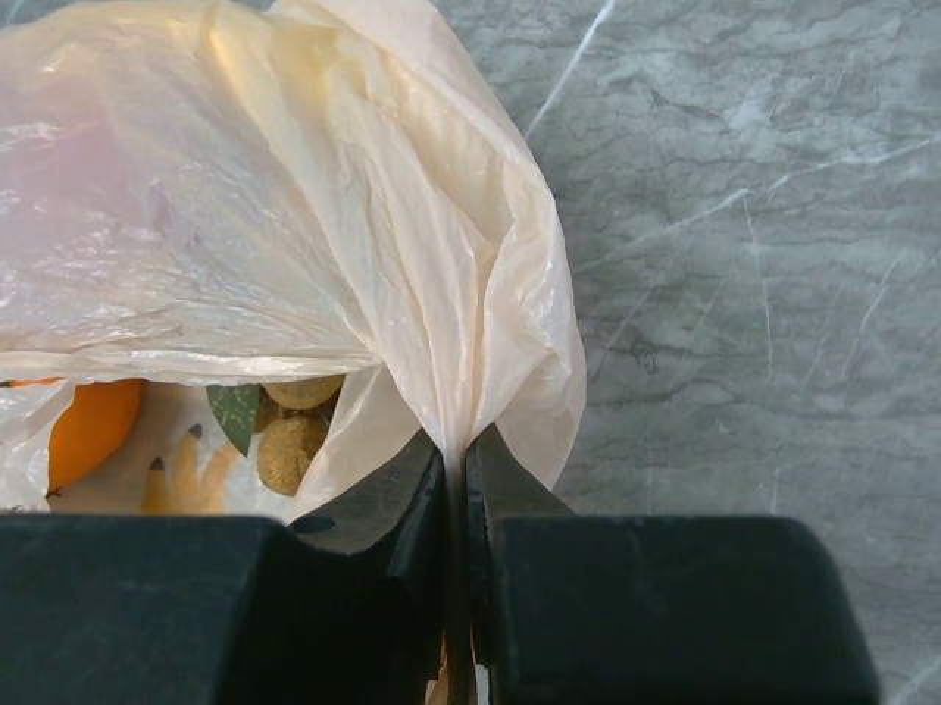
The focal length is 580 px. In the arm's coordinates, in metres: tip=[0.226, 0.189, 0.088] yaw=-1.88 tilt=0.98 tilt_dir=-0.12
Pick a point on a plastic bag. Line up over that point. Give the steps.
Plastic bag: at (294, 221)
Going straight down, the gripper lands at: (527, 412)
Offset right in the image ~ -0.046 m
Offset up in the image ~ 0.056 m
Image right, in the arm's axes = (cos(yaw), sin(yaw)) = (cos(-1.88), sin(-1.88)) = (-0.304, -0.953)
Image up, in the arm's axes = (-sin(yaw), cos(yaw)) = (0.953, -0.304)
Move = offset right * image right + offset up * image up = -0.046 * (-0.304, -0.953) + 0.056 * (0.953, -0.304) = (0.067, 0.027) m
Goal = tip + move = (0.226, 0.189) + (0.067, 0.027) = (0.293, 0.216) m
Distance to move = sqrt(0.067**2 + 0.027**2) = 0.072 m
Lined up already (within 0.02 m)? 0.072 >= 0.02, so no
